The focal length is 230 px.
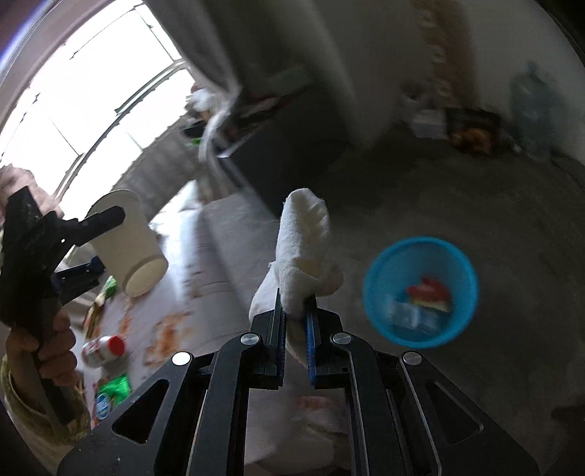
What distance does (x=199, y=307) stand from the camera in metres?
0.277

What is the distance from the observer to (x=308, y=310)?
0.319 feet

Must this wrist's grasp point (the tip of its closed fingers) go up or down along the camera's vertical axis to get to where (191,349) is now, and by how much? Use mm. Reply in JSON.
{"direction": "down", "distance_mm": 102}

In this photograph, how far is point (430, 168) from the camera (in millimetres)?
819

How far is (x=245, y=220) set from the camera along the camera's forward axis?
1.192m

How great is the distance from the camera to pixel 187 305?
288mm

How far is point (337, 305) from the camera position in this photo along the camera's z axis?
2.263 feet

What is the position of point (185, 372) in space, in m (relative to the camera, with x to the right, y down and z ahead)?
(-0.036, 0.042, 0.056)

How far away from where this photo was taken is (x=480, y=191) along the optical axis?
64.5 centimetres

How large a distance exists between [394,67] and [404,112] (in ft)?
0.934

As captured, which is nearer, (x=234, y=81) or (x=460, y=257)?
(x=460, y=257)

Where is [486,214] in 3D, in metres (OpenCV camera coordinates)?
(0.671, -0.094, 0.594)

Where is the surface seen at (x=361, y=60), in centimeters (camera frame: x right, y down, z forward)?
(29.9, -85.7, 78.8)

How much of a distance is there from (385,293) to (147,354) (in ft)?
1.718

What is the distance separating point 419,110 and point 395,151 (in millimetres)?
311

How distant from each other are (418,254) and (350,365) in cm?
51.4

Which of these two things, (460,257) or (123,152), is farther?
(123,152)

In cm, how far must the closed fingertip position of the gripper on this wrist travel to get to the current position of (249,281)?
82.8

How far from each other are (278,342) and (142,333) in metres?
0.377

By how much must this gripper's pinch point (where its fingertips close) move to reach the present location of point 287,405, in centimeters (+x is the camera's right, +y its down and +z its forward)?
(-1.2, 13.8, 6.2)

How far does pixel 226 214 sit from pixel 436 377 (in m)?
1.383

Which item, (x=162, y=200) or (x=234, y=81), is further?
(x=162, y=200)

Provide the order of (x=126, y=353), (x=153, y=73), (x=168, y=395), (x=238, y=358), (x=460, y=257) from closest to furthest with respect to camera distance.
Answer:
(x=168, y=395) → (x=238, y=358) → (x=126, y=353) → (x=460, y=257) → (x=153, y=73)

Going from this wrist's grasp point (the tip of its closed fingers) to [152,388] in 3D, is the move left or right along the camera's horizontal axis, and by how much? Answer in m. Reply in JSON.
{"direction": "left", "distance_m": 0.046}

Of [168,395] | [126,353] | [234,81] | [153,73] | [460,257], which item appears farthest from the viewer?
[153,73]

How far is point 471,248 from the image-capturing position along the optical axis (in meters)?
0.571

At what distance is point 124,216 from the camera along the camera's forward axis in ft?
0.482
